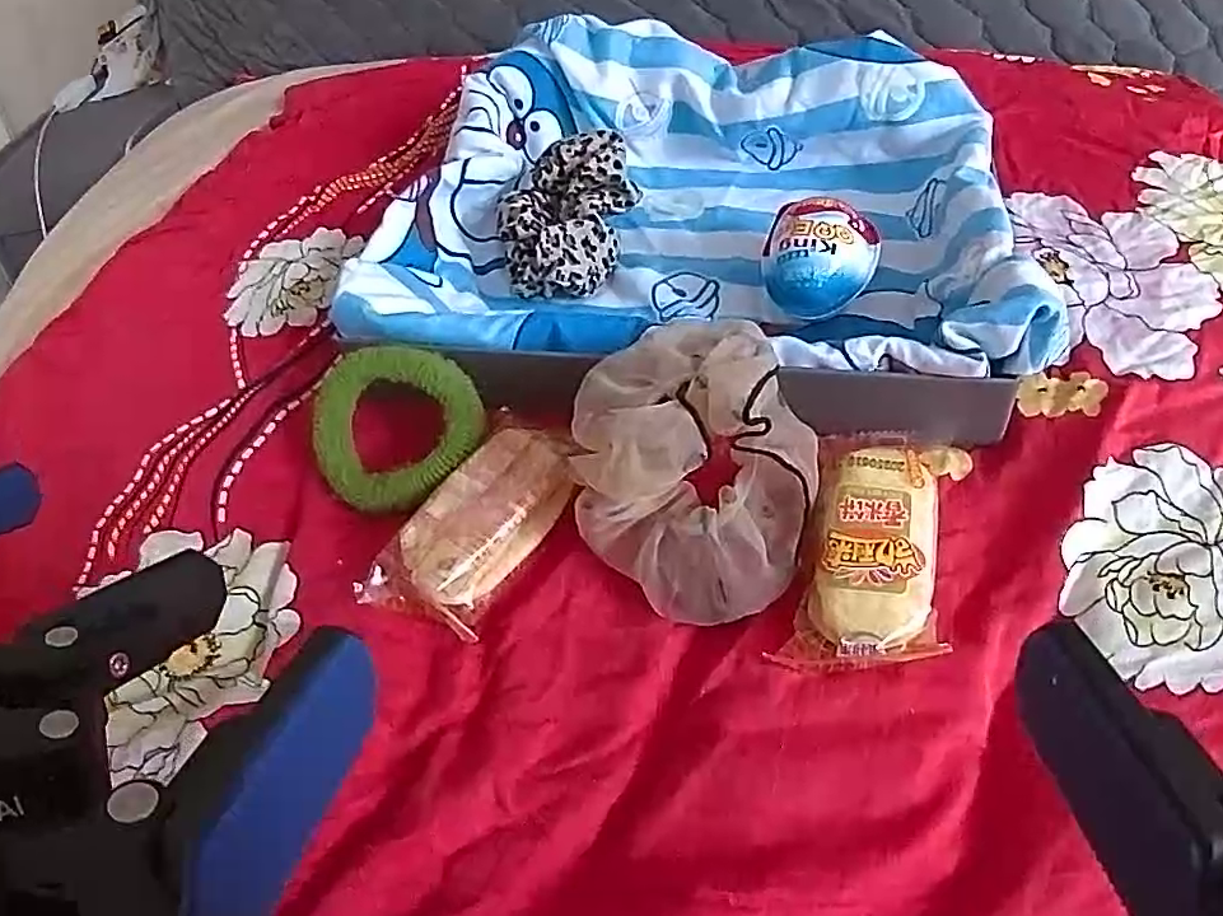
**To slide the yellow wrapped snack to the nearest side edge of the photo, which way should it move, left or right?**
right

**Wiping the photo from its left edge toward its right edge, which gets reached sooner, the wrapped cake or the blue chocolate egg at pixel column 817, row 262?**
the wrapped cake

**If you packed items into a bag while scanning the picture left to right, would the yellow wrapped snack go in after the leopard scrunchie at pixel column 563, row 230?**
yes

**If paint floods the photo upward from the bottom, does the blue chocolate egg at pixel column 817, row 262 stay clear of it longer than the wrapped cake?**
yes

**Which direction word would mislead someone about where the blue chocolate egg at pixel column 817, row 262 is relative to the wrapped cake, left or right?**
left

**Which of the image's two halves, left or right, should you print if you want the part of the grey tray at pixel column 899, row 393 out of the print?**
left

